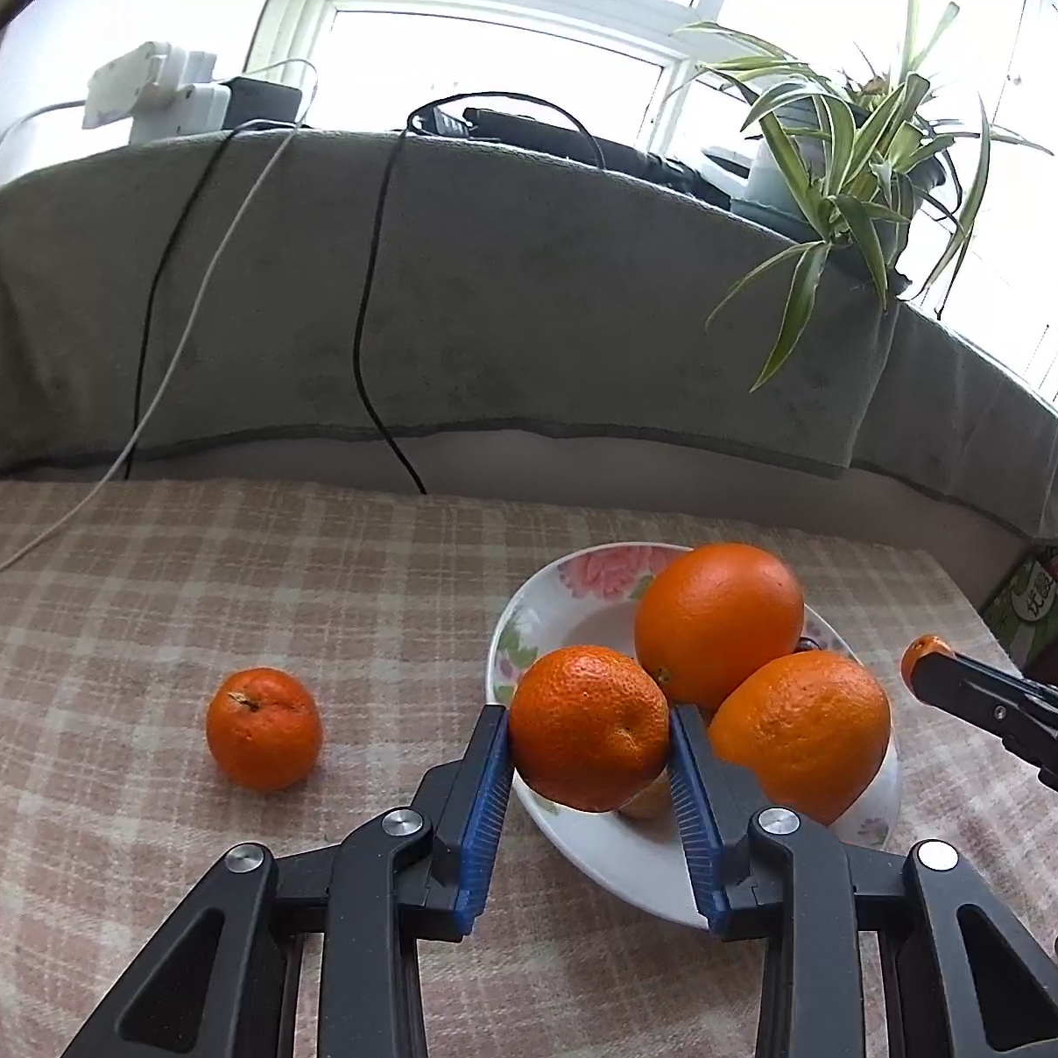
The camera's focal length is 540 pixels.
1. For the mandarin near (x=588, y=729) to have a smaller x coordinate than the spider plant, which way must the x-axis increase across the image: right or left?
right
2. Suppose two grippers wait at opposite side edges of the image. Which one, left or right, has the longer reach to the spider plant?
left
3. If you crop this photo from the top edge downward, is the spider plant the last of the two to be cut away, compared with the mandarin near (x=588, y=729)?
no
